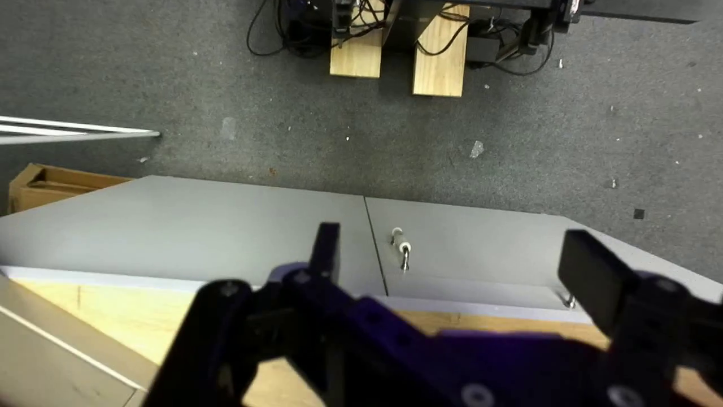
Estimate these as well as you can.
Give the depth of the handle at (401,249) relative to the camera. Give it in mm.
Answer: 640 mm.
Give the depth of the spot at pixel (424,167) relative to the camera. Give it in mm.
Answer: 1257 mm.
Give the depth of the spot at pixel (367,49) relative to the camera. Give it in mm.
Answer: 1110 mm.
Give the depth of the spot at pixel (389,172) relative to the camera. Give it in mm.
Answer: 1254 mm.
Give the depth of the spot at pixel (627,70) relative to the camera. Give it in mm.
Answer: 1232 mm.
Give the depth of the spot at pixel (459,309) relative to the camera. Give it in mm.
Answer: 432 mm.
